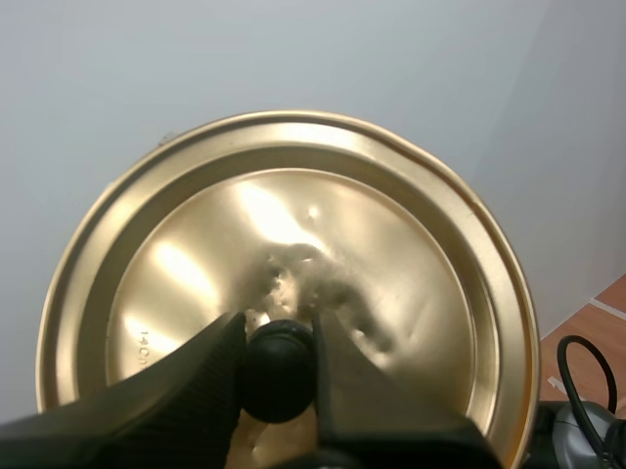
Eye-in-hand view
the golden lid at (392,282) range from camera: 139 mm.
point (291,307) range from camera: 138 mm.
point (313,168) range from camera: 142 mm.
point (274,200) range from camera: 142 mm.
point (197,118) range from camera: 369 mm.
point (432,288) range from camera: 139 mm.
